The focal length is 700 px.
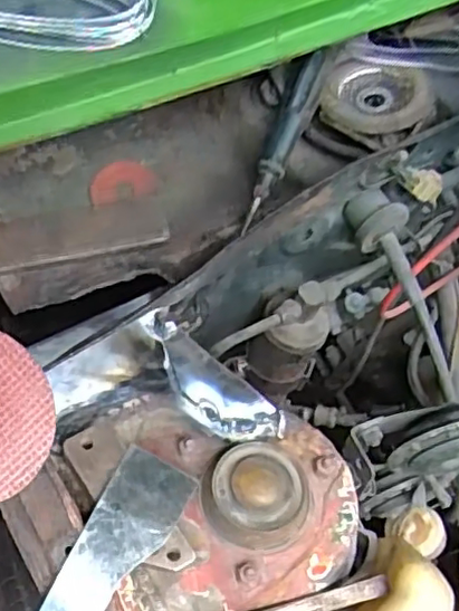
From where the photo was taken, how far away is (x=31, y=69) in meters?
0.505

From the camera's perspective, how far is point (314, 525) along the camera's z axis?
0.466m

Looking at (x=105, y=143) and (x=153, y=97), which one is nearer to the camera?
(x=153, y=97)

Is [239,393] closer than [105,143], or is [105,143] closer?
[239,393]

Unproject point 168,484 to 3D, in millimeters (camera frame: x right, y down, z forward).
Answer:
(-40, 119, 447)

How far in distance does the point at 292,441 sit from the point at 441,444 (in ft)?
0.352

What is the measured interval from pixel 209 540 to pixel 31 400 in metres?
0.203

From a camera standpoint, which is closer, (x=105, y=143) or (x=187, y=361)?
(x=187, y=361)

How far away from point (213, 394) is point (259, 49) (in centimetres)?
24.6

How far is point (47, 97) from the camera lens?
0.515 metres

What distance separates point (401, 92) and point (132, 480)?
0.394m

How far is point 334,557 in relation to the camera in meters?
0.455

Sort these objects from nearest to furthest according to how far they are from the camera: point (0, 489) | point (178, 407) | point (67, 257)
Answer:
point (0, 489), point (178, 407), point (67, 257)

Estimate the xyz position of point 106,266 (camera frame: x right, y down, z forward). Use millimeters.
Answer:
(-106, -28, 609)

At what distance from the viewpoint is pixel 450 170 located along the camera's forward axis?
26.34 inches

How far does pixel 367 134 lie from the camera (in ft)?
2.021

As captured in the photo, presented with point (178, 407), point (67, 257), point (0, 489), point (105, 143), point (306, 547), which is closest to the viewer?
point (0, 489)

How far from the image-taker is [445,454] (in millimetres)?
517

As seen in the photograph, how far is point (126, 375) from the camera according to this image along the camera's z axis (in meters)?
0.524

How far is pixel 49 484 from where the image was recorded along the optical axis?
16.40 inches

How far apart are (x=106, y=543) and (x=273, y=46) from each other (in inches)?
14.66

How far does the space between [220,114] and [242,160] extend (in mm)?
54

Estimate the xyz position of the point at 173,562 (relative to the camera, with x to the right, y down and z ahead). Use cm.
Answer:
(-3.4, 16.1, 41.5)
